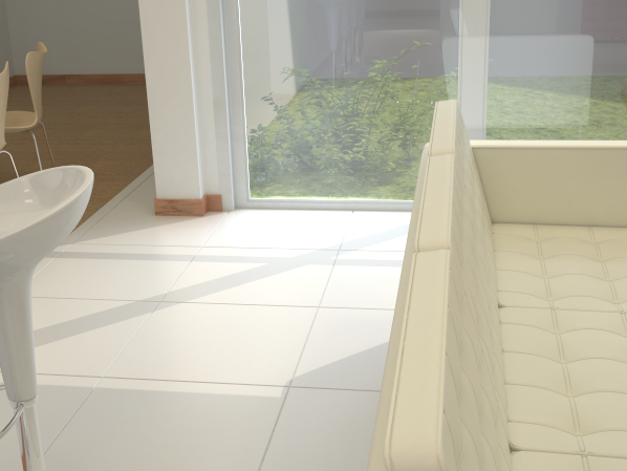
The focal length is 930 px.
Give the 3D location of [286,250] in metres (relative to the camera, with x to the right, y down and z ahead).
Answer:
(-0.13, 0.07, 4.60)

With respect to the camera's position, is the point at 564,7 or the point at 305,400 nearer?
the point at 305,400

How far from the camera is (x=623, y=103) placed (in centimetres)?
478

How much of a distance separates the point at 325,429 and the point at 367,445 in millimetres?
163

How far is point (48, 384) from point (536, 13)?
2983 millimetres

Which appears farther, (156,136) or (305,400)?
(156,136)

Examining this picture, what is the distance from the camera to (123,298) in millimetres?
4085

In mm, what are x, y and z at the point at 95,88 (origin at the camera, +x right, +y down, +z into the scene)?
(-2160, -1456, 9176)

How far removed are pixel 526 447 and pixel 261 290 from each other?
220 cm

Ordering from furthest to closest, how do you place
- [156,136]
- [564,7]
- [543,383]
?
[156,136] → [564,7] → [543,383]

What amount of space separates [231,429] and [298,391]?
32cm

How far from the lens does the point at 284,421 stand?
3.06 meters

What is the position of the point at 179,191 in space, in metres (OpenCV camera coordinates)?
(-0.74, -0.24, 5.14)

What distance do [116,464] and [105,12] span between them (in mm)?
7117

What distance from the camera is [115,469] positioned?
282cm

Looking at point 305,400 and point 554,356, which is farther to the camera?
point 305,400

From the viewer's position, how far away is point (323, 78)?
4.97 m

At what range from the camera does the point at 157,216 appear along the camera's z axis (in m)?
5.18

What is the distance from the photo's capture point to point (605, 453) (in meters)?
2.03

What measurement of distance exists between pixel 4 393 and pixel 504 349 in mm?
1815

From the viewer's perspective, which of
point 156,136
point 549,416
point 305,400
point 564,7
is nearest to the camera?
point 549,416

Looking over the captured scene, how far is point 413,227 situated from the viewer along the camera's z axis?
2604mm

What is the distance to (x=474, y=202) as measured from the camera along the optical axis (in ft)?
9.44
